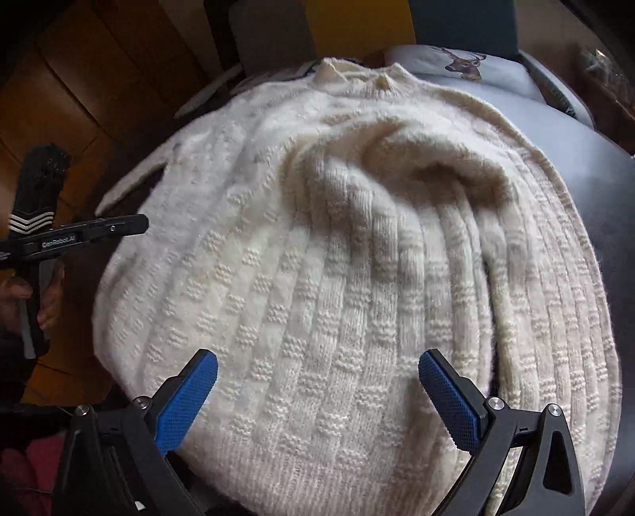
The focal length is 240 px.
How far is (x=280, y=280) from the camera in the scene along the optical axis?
16.3 cm

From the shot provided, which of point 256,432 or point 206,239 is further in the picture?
point 206,239

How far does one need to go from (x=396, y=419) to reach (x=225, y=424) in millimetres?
105

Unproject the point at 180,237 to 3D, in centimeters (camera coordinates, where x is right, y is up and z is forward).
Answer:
(-13.5, 4.0, 21.6)

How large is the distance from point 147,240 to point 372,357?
0.268m

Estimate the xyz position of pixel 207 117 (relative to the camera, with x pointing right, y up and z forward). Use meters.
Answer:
(-0.202, 0.301, 0.352)

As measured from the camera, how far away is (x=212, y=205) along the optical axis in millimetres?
220

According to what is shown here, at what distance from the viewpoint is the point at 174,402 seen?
6.9 cm

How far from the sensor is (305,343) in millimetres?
140

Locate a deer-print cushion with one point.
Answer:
(457, 64)

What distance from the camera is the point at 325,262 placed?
16.0 cm

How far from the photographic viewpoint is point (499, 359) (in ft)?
0.343

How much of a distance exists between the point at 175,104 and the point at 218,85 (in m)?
0.551

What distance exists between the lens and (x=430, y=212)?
15.3 centimetres

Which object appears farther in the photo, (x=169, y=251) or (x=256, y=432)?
(x=169, y=251)

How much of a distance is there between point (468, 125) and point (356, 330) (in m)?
0.240

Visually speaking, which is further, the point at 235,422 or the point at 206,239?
the point at 206,239

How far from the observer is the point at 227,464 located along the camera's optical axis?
0.381 feet
